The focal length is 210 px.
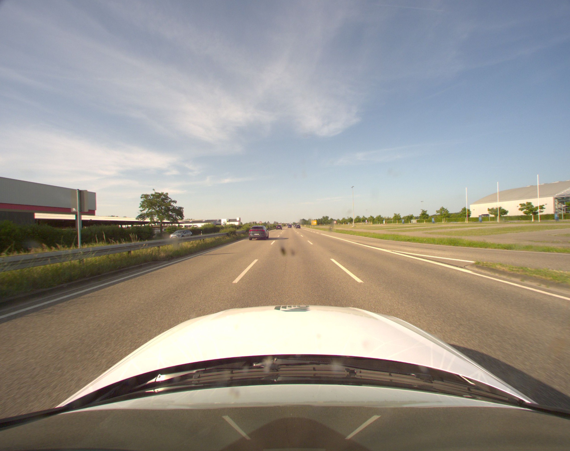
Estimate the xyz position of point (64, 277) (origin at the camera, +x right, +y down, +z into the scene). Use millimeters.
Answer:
(-5652, 1317, 5360)

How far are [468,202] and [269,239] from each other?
262ft

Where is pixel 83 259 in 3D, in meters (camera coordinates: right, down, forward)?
(-5.81, 0.98, 6.01)

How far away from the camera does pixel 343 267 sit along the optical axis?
24.7 ft

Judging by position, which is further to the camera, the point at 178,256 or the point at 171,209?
the point at 171,209

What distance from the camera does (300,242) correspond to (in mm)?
19437

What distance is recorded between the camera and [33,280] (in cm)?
490

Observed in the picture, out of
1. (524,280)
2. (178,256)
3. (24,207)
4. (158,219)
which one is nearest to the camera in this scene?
(524,280)

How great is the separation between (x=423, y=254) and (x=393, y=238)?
11484 millimetres

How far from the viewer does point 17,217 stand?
30.0 m

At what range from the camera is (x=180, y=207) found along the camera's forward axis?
5203 centimetres

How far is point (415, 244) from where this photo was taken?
658 inches

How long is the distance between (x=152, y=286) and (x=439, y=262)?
380 inches

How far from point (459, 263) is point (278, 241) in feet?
49.8

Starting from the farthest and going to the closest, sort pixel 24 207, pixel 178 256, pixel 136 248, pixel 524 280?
1. pixel 24 207
2. pixel 178 256
3. pixel 136 248
4. pixel 524 280

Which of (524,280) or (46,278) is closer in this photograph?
(46,278)

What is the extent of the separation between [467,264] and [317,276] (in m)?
5.77

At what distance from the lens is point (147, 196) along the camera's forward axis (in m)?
47.4

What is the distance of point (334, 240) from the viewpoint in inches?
860

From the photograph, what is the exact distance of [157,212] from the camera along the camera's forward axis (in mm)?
48019

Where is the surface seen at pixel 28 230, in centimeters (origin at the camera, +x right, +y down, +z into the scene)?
(-2838, 72, 2320)

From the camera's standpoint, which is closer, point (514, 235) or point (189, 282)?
point (189, 282)

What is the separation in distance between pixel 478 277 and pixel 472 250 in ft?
25.9
